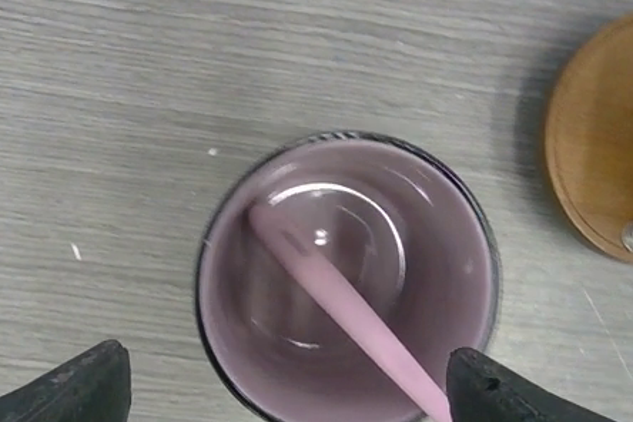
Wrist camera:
(1) Does the hand's line of travel pass the pink toothbrush at a distance of 3.7 centimetres or less? Reply YES or NO.
Solution: YES
(2) Quick check: fingertips to the mauve cup, along the approach axis, how far? Round it.
Solution: 7 centimetres
(3) How far to the left or right of where the gripper is pointing is the mauve cup? Round it.
Solution: 2 centimetres right
